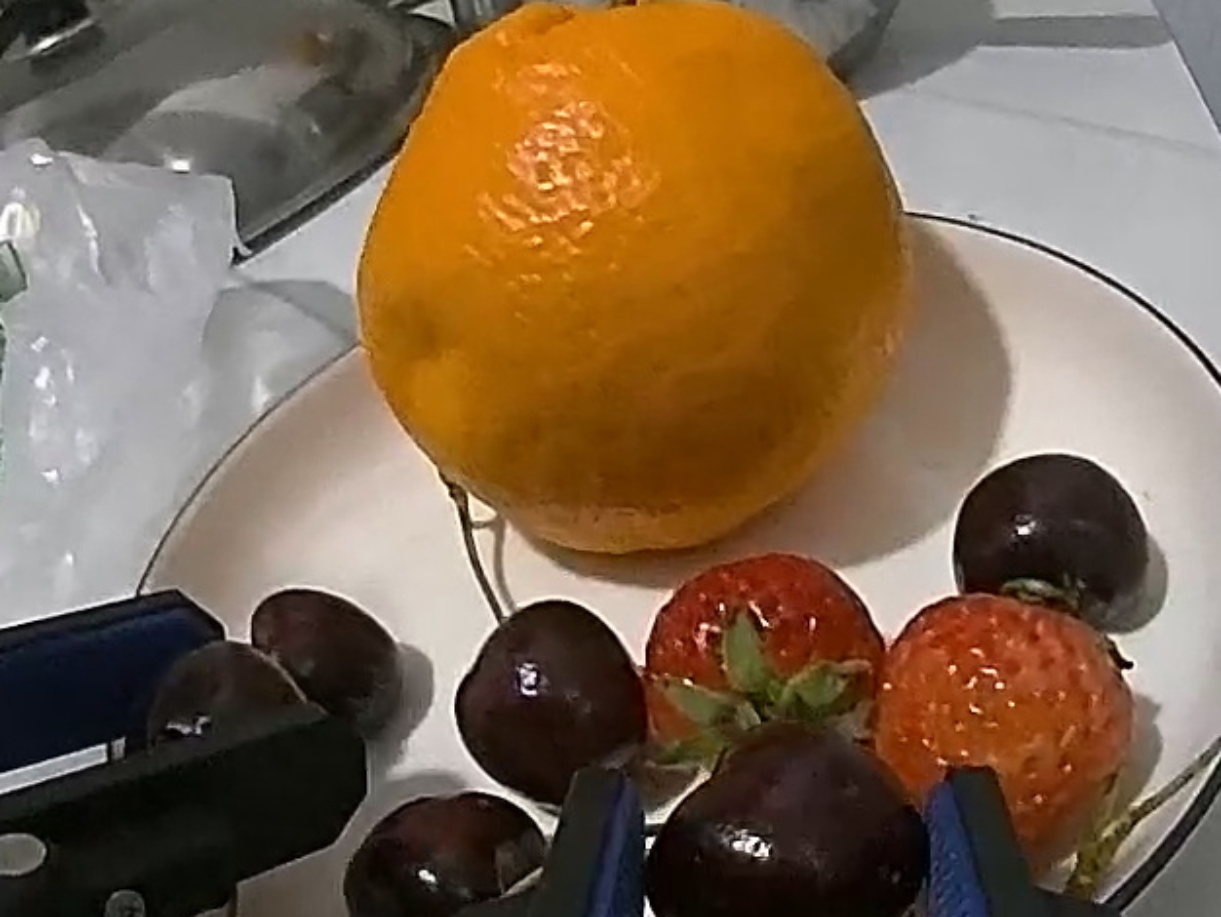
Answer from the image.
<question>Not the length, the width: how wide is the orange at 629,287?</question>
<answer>About 3.4 inches</answer>
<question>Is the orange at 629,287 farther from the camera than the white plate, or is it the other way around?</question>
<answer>The white plate</answer>
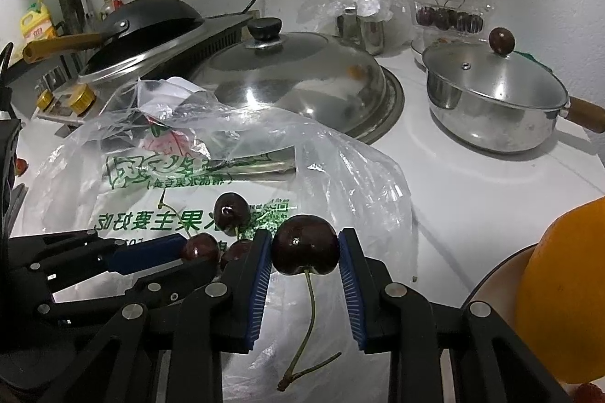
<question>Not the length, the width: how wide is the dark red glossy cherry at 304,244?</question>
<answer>About 1.1 inches</answer>
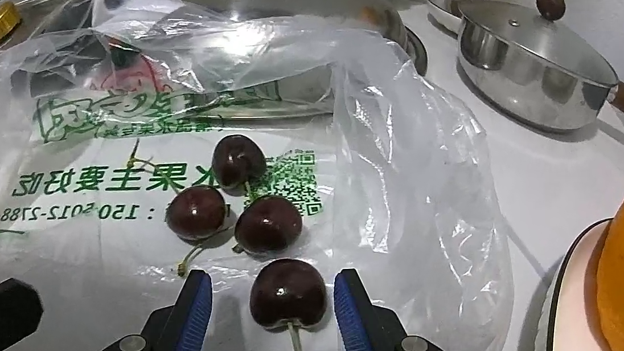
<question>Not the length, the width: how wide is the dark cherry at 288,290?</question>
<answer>About 1.1 inches</answer>
